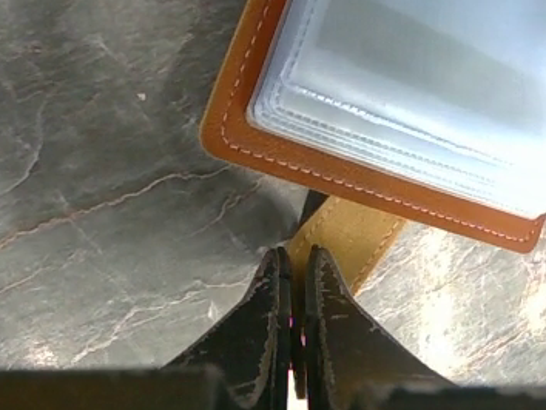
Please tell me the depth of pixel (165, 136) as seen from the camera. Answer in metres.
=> About 0.130 m.
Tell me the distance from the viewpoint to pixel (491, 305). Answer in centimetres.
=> It's roughly 19.7 cm from the lens.
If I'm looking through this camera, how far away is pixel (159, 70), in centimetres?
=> 12.2 cm or so.
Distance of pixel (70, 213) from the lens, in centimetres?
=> Pixel (70, 213) sits about 13.0 cm away.
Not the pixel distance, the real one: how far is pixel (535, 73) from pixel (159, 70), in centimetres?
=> About 8.1 cm.
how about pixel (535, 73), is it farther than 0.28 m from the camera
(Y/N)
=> N
